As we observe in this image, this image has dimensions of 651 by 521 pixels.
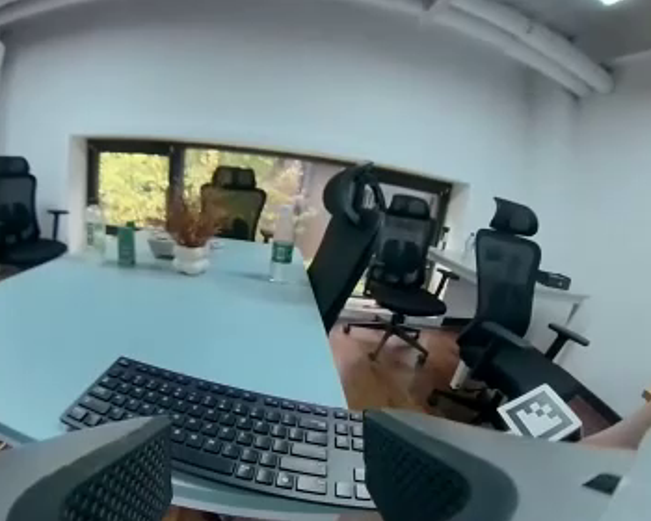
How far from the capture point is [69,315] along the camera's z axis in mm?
397

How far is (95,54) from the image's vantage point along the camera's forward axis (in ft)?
5.503

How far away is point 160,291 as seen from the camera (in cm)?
59.7

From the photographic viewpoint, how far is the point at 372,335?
2324 mm

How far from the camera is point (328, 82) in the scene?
2195 millimetres

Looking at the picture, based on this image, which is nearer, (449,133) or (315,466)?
(315,466)

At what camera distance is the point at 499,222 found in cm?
142.0

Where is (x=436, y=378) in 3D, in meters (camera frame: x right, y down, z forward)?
(0.795, 0.810, 1.864)

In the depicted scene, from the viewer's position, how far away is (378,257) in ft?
7.556

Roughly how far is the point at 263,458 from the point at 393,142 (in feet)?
8.508

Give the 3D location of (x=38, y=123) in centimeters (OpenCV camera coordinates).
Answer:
(-261.1, -137.5, 165.9)

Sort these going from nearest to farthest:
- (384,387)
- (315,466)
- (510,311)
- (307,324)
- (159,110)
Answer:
(315,466) → (307,324) → (510,311) → (384,387) → (159,110)

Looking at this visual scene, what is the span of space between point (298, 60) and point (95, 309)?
245.1cm

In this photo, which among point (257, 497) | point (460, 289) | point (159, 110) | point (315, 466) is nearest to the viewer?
point (257, 497)

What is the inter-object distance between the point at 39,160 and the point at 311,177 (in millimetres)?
2643

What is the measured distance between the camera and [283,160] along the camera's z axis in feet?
8.134

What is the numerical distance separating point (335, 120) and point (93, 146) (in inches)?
90.95

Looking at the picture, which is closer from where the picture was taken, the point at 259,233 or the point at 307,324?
the point at 307,324

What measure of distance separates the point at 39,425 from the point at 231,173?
211.5 cm

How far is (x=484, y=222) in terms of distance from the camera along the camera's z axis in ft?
8.893

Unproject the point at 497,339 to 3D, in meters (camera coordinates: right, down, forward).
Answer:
(0.725, 0.316, 1.095)

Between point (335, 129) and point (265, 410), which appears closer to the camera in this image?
point (265, 410)

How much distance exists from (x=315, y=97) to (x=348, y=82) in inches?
12.52
